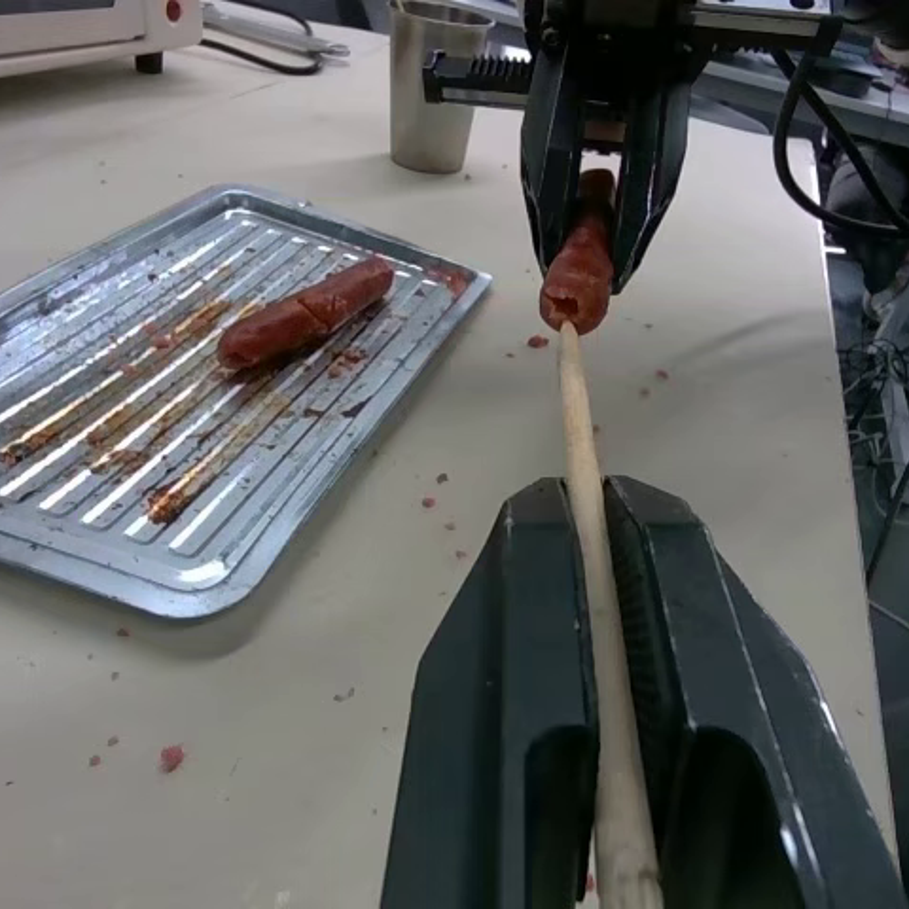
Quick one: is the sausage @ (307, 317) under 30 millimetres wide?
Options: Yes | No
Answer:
Yes
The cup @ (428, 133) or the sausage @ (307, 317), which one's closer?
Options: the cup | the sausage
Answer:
the sausage
